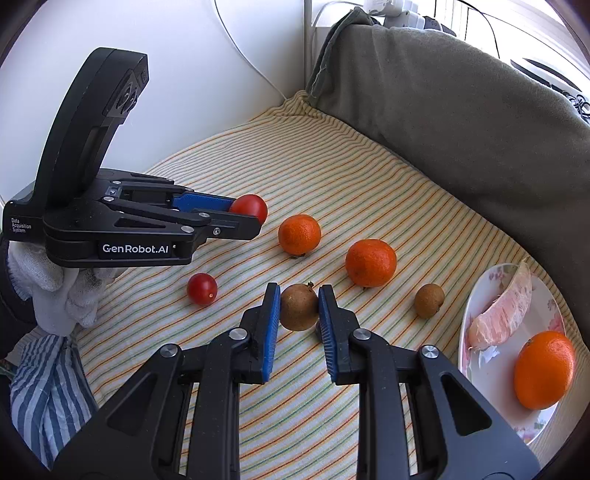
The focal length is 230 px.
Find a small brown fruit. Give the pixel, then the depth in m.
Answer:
(429, 300), 0.144 m

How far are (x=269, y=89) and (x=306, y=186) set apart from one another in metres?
0.240

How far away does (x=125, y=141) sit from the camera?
24.7 cm

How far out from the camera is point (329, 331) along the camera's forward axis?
82 millimetres

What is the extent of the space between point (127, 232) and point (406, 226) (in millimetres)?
230

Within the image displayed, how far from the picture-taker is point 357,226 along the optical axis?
0.709 ft

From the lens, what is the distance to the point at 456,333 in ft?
0.456

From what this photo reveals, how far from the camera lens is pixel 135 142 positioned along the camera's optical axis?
0.260 metres

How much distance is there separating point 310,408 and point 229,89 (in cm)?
41.8

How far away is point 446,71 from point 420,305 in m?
0.243

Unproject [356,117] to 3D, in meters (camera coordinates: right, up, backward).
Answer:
(0.096, 0.185, -0.320)

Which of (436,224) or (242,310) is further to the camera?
(436,224)

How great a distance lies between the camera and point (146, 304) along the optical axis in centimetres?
15.5

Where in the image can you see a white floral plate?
[494,373]

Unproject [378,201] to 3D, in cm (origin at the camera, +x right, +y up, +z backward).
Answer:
(8.9, 3.4, -23.6)

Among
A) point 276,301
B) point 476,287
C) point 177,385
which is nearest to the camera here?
point 177,385

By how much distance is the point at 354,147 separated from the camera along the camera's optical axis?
0.299 m

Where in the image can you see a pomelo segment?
[505, 310]

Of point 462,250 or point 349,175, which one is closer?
point 462,250

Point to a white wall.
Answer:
(166, 55)

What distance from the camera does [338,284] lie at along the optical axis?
176 mm

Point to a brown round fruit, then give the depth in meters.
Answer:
(299,307), 0.112 meters
